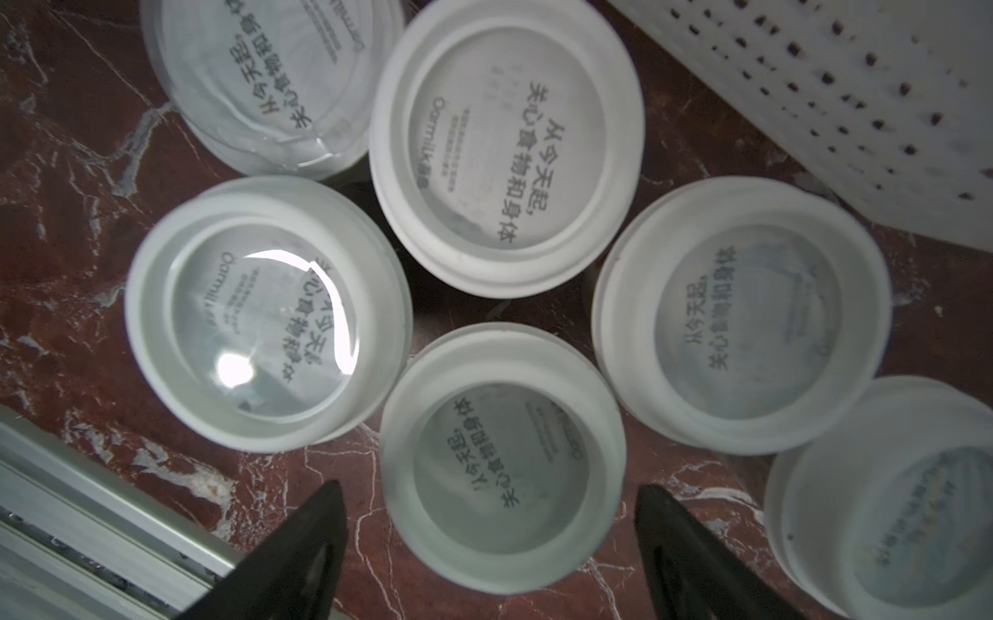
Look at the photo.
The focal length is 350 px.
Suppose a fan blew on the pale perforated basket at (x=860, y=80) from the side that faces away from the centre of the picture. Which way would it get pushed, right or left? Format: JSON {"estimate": "left"}
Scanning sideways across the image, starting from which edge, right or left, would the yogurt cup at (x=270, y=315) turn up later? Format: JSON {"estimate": "right"}
